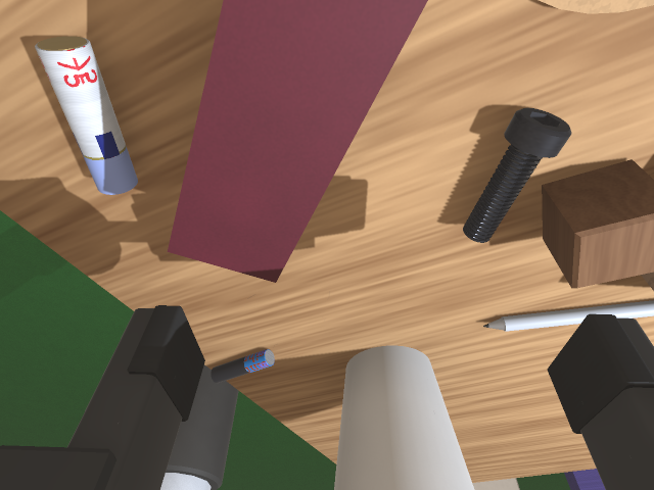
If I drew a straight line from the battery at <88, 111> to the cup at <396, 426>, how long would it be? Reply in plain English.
The Euclidean distance from the battery at <88, 111> to the cup at <396, 426> measures 7.5 in.
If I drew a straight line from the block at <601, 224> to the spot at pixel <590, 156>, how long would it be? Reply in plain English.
The Euclidean distance from the block at <601, 224> to the spot at pixel <590, 156> measures 1.2 in.
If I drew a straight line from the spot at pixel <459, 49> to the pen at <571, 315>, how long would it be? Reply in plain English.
The Euclidean distance from the spot at pixel <459, 49> to the pen at <571, 315> measures 6.2 in.
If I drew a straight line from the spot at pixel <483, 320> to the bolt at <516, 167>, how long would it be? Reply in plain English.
The Euclidean distance from the spot at pixel <483, 320> to the bolt at <516, 167> measures 4.4 in.
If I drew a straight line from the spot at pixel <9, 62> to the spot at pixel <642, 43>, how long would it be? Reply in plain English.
The Euclidean distance from the spot at pixel <9, 62> to the spot at pixel <642, 43> measures 7.8 in.
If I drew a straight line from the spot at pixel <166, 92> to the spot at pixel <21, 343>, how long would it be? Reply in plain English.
The Euclidean distance from the spot at pixel <166, 92> to the spot at pixel <21, 343> measures 92.2 in.
